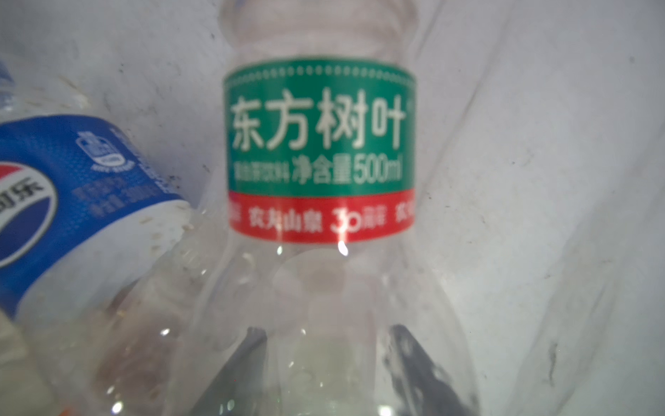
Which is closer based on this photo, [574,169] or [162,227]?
[162,227]

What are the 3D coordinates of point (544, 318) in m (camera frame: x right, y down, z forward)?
(0.104, 0.051, 0.121)

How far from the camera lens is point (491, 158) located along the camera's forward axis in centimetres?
11.5

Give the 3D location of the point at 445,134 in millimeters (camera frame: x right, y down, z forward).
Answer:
(53, -33, 114)

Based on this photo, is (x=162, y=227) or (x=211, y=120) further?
(x=211, y=120)

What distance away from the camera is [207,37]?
109mm

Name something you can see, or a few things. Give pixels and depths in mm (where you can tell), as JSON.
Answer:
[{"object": "blue-labelled bottle", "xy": [64, 187], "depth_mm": 74}, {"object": "tea bottle", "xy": [319, 143]}]

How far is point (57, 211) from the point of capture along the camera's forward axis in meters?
0.072

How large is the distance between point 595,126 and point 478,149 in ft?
0.177

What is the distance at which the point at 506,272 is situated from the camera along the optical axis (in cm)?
11.9

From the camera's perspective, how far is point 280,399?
8.0 centimetres

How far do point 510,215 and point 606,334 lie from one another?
0.239 ft

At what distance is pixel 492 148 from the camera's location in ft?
0.376

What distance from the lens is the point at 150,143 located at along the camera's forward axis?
0.114 metres

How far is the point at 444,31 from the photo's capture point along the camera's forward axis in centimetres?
11.0

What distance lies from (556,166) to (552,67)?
0.043 meters

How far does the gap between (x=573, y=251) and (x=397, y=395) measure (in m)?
0.117

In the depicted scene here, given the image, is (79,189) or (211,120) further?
(211,120)
